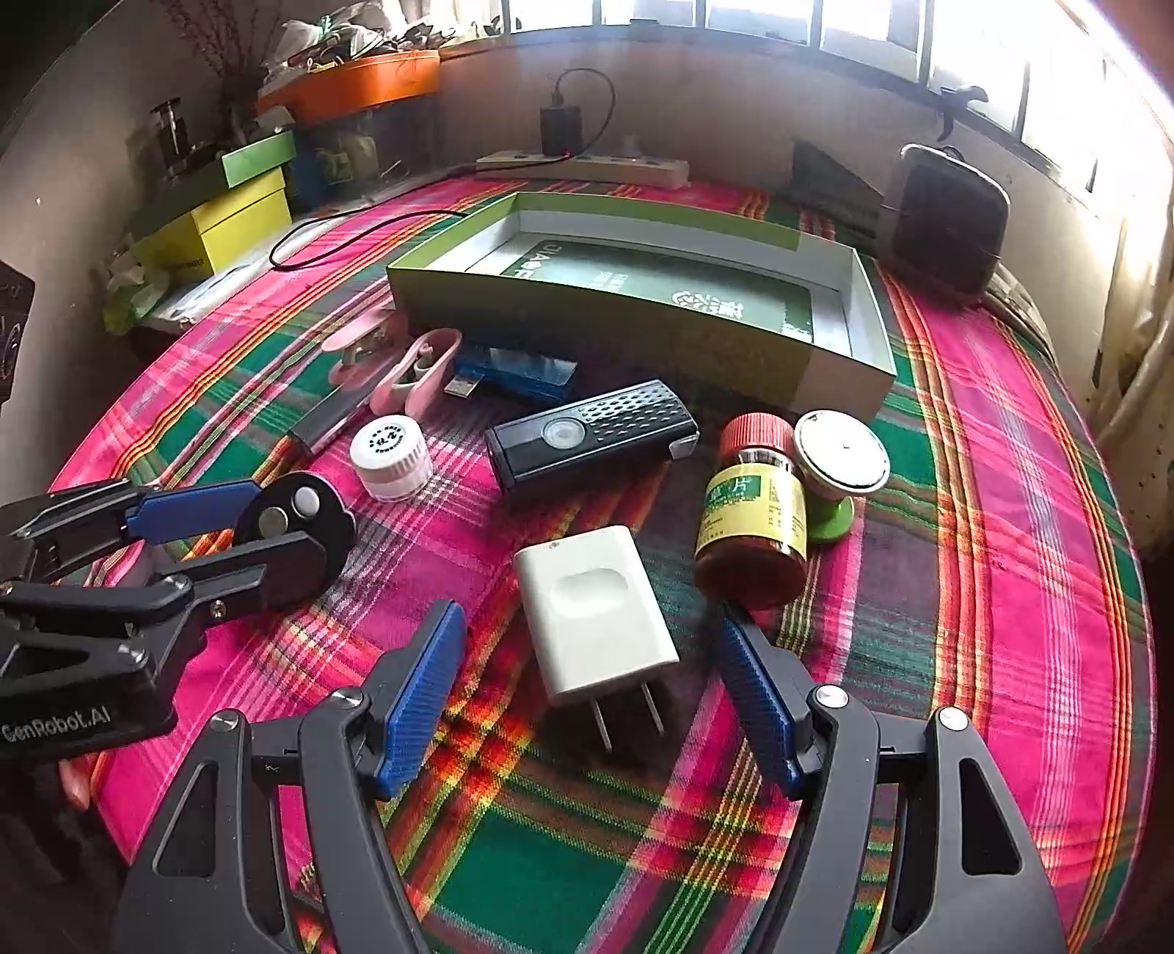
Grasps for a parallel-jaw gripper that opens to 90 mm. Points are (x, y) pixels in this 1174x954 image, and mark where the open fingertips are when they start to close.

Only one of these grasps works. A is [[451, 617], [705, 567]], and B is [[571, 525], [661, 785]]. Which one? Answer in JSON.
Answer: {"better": "B", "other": "blocked"}

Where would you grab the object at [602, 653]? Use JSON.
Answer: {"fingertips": [[482, 591], [699, 677]]}

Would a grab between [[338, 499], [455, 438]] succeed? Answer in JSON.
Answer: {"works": false, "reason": "blocked"}

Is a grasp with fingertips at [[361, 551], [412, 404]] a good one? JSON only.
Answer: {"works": false, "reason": "blocked"}

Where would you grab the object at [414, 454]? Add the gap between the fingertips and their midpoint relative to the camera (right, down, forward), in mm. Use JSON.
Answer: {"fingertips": [[346, 456], [455, 480]], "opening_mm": 50, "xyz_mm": [-68, -9, 152]}

